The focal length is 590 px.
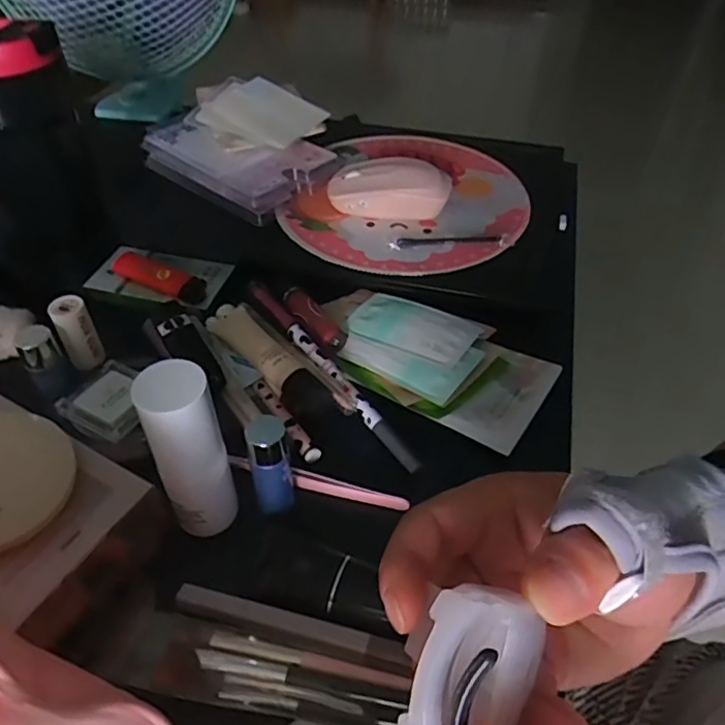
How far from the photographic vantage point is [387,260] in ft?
1.444

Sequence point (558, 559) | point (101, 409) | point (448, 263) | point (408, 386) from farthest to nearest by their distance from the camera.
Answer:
1. point (448, 263)
2. point (408, 386)
3. point (101, 409)
4. point (558, 559)

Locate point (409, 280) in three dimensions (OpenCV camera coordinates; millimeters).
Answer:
(34, -60, 428)

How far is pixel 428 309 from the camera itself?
1.345ft

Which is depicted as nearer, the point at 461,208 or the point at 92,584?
the point at 92,584

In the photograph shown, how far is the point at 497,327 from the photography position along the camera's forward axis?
40.4 cm

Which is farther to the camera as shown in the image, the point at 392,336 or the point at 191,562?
the point at 392,336

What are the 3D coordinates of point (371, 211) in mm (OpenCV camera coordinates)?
(7, -120, 467)

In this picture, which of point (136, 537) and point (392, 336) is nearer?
point (136, 537)

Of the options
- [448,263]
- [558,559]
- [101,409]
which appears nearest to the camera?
[558,559]

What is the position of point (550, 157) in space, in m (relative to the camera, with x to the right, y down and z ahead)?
(0.177, -0.193, 0.553)

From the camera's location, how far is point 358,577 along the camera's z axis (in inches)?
11.11

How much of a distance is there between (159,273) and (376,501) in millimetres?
235

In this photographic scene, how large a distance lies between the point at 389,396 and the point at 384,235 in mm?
148

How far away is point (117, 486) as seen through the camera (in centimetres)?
29.0

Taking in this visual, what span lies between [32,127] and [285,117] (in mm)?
196

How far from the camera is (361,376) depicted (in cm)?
38.3

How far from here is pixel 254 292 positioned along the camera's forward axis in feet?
1.456

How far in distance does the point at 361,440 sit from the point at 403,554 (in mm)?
166

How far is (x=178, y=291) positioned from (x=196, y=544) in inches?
7.77

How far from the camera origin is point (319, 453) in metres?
0.343

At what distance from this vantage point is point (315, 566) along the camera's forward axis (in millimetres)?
291

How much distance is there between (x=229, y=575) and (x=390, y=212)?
0.298 metres
